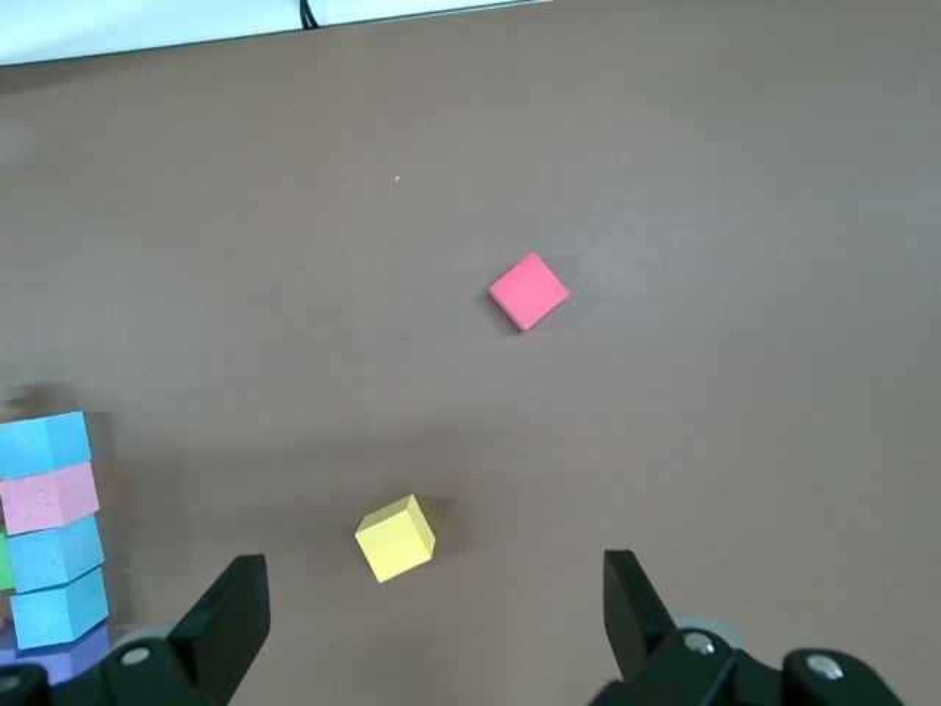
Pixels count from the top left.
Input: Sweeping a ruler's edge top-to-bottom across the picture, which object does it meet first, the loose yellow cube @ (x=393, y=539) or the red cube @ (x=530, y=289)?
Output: the red cube
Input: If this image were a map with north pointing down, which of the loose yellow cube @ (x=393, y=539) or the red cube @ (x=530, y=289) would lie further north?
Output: the loose yellow cube
